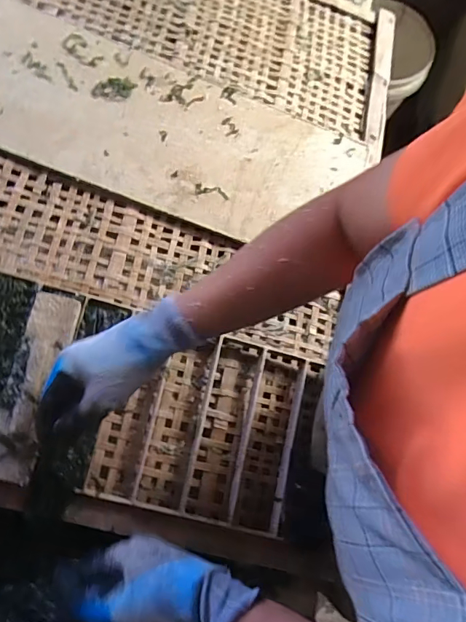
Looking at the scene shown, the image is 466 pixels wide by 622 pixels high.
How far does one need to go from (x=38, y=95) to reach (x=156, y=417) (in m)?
0.476

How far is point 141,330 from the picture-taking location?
0.378 m

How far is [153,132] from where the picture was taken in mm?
656

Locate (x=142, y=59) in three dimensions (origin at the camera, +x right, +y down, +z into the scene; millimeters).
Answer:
(-145, -370, 687)

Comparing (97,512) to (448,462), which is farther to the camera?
(97,512)

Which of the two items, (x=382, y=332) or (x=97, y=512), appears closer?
(x=382, y=332)

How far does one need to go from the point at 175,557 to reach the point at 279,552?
197mm

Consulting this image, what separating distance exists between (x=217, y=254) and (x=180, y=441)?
0.870ft

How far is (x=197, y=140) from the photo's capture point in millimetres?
674

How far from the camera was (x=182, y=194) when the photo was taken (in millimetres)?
637

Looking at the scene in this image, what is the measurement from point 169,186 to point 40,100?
21.4cm

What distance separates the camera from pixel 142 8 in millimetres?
737

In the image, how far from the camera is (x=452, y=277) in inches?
9.11

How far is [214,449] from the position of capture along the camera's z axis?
1.788ft

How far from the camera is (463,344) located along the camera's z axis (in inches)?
8.76

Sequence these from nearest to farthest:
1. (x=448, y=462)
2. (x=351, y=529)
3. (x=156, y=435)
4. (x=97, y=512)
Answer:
(x=448, y=462), (x=351, y=529), (x=97, y=512), (x=156, y=435)

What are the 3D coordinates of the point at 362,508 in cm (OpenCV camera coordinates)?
(6.7, 10.8, 23.9)

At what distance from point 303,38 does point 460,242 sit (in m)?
0.764

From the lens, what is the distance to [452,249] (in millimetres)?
235

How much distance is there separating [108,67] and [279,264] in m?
0.473

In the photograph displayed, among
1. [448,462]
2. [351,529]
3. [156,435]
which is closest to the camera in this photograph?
[448,462]

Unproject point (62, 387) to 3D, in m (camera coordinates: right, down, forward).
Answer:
(-0.156, 0.071, 0.373)
